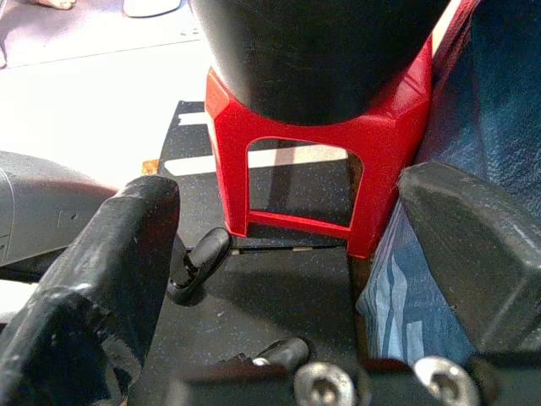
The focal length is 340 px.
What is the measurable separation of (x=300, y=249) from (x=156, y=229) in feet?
2.22

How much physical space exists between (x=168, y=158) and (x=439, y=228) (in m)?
0.88

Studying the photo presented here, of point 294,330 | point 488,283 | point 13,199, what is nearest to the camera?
point 488,283

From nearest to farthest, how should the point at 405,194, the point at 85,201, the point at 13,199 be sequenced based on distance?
the point at 405,194, the point at 13,199, the point at 85,201

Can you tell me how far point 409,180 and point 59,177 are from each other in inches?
11.02

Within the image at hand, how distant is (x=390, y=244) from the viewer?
1.424 feet

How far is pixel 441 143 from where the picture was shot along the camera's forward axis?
0.34m

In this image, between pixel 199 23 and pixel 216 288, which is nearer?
pixel 199 23

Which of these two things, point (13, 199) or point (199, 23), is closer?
point (13, 199)

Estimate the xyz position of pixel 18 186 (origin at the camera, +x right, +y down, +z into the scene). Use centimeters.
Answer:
(-17.6, -0.9, 23.8)

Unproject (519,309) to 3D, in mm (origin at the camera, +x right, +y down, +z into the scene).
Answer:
(45, 20, 61)

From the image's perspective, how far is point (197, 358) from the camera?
68.8 centimetres

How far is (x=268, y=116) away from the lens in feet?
1.17

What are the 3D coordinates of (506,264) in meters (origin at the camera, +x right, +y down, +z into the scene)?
(0.043, 0.012, 0.062)

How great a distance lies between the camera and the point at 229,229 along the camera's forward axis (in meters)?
0.75

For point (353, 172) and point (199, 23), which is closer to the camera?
point (199, 23)

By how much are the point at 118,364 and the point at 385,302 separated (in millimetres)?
425

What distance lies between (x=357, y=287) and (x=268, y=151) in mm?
387

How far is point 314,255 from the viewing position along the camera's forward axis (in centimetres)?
72.7

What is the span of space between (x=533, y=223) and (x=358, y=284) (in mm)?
677

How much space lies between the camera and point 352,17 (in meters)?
0.22

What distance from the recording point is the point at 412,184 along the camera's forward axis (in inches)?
3.61

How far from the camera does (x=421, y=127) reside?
0.39 m
